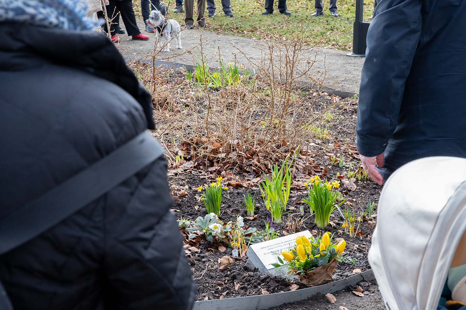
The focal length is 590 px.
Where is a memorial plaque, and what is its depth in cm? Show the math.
Location: (271, 252)
Edges: (248, 266), (309, 231)
Span in the image = √((309 − 248)² + (266 − 231)²) = 70 px
Real span ≈ 30.7 cm
Depth = focal length × real span ÷ span in the image = 590 × 30.7 ÷ 70 = 258.8 cm
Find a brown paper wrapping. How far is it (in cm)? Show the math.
Location: (319, 274)
Edges: (301, 282), (337, 264)
Span in the image = √((337 − 301)² + (282 − 264)²) = 40 px
Real span ≈ 17.0 cm
Depth = focal length × real span ÷ span in the image = 590 × 17.0 ÷ 40 = 250.8 cm
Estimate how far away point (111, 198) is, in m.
1.412
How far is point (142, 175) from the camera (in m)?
1.450
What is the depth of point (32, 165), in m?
1.367
